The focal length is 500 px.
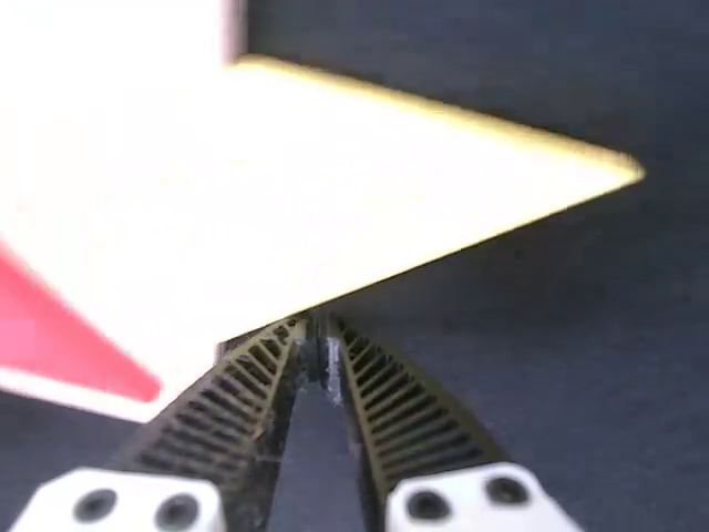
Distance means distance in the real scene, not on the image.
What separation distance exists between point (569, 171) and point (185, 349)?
10.3cm

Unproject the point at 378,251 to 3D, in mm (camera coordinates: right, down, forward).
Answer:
(6, -2, 107)

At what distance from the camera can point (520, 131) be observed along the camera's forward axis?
0.296 ft

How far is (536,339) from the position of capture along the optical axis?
12.1cm

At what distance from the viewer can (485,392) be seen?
13.5cm

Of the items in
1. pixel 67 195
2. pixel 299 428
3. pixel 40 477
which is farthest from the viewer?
pixel 40 477

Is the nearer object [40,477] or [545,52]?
[545,52]

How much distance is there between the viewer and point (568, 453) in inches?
5.81

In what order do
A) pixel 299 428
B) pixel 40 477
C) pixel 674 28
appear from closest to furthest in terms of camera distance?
pixel 674 28 < pixel 299 428 < pixel 40 477

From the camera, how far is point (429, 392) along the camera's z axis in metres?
0.098

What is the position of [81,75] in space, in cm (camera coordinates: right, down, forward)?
(-4.8, -3.3, 9.1)

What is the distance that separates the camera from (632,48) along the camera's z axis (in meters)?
0.080

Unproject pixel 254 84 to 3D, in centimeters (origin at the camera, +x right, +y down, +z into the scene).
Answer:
(-1.6, -3.0, 8.9)

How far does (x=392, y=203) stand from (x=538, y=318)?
4.7cm

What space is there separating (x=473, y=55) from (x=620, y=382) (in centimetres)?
9.2

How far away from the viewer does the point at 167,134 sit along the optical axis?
9.7cm

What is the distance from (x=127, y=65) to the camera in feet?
0.292

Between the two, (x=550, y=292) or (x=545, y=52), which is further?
(x=550, y=292)

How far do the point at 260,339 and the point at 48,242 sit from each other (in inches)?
2.12

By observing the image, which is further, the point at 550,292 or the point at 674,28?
the point at 550,292

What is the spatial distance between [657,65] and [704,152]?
2.0 centimetres

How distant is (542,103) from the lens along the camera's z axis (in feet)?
0.286

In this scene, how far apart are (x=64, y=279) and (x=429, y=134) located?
0.094m
